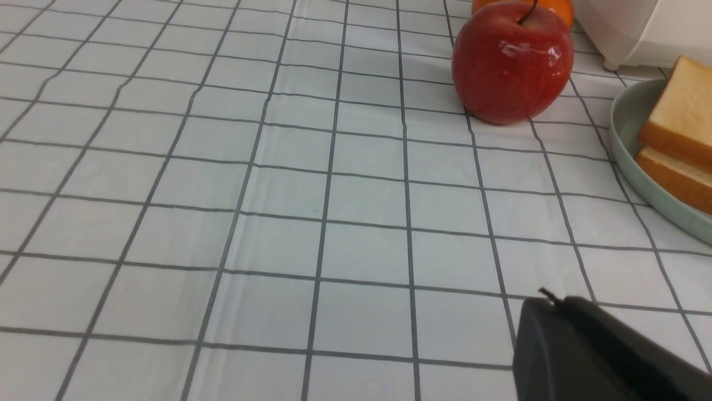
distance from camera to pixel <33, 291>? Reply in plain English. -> Looks like 218 millimetres.
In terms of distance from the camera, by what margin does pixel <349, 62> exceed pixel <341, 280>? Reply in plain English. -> Estimated 153 millimetres.
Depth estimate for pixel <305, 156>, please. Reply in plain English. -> Maybe 306 millimetres.
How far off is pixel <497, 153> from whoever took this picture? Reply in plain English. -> The camera is 329 millimetres from pixel <497, 153>.
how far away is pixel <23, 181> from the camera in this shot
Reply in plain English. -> Close to 264 millimetres.
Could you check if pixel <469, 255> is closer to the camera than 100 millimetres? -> nope
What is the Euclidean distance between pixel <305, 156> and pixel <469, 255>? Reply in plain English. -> Looks like 115 millimetres.
